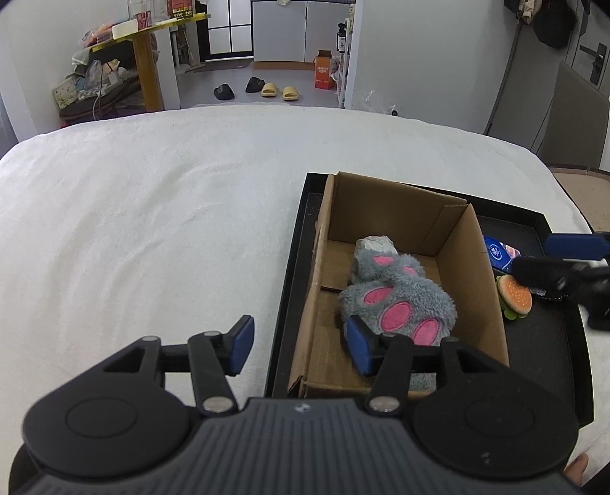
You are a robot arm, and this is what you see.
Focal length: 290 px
- I need to know if the cardboard box at pixel (400, 213) is closer than 39 centimeters to the camera. Yes or no?
= yes
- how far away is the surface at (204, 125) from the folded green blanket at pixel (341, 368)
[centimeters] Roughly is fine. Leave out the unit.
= not in view
- Looking at this photo, is the surface at (301, 277) or the surface at (480, 414) farther from where the picture was taken?
= surface at (301, 277)
- Okay, the surface at (243, 152) versus the white bedspread at pixel (153, 213): which one's closer to the camera?
= white bedspread at pixel (153, 213)
